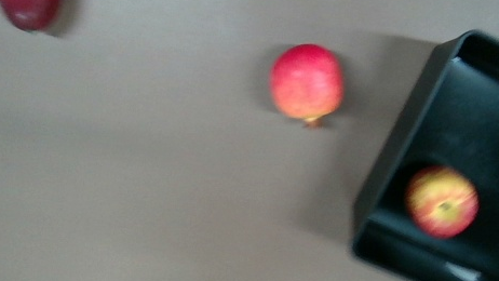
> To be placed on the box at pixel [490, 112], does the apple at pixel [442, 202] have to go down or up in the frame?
up
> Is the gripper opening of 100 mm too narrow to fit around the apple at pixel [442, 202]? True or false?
false
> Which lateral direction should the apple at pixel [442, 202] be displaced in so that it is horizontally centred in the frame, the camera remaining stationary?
left
